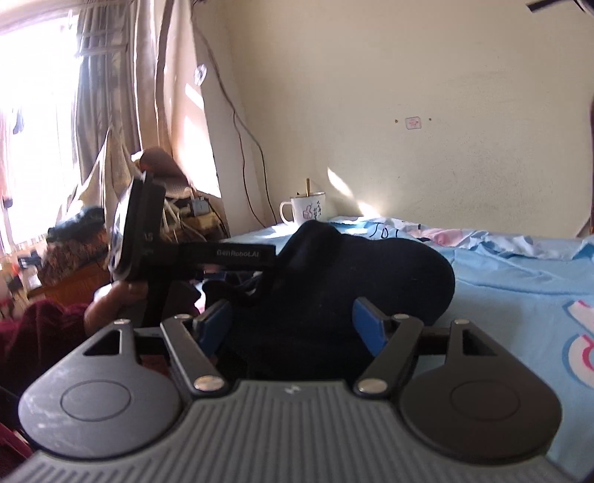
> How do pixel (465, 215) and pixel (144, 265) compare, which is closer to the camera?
Pixel (144, 265)
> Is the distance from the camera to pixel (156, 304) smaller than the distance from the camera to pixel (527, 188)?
Yes
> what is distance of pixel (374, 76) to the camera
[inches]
Around 17.7 in
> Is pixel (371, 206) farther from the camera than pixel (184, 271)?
Yes
